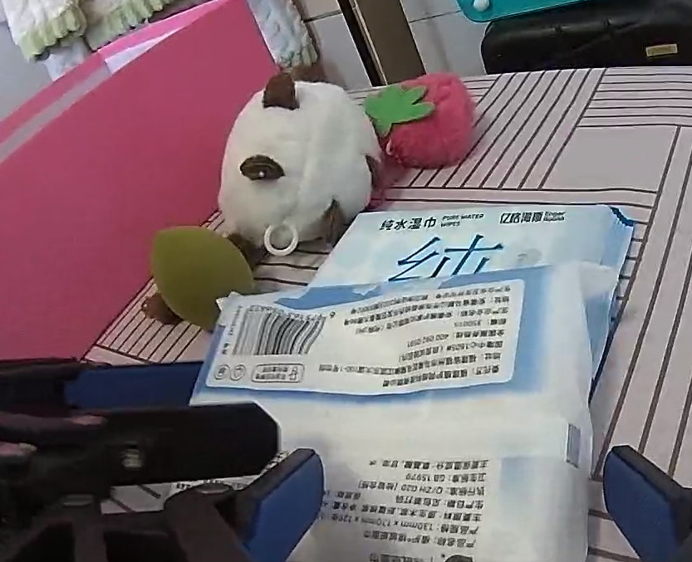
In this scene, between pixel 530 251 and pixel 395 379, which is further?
pixel 530 251

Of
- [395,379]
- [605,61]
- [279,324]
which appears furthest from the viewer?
[605,61]

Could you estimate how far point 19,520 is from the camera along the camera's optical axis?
0.371ft

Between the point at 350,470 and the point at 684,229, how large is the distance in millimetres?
154

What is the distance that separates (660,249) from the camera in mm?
209

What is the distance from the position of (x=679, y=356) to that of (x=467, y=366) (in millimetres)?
69

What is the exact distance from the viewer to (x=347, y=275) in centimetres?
25.3

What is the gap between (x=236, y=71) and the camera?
1.274 feet

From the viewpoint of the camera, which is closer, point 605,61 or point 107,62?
point 107,62

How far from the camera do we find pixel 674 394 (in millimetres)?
160

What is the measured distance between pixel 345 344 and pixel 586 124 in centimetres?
19.5

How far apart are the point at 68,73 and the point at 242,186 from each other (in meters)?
0.33

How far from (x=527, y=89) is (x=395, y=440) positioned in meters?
0.27

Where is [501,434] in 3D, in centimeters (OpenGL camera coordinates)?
(3.8, -3.8, -14.7)

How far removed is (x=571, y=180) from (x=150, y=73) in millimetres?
241

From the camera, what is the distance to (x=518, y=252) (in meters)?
0.22

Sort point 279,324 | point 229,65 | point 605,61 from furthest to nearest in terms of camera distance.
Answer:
point 605,61 > point 229,65 > point 279,324

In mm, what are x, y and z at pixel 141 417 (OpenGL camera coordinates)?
(-52, -33, -146)

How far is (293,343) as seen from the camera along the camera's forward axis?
0.663 ft

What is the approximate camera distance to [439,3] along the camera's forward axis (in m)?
1.11

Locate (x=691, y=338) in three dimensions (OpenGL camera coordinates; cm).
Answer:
(10.8, -1.7, -17.3)

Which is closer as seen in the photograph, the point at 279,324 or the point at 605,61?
the point at 279,324

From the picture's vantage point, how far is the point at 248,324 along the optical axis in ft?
0.71
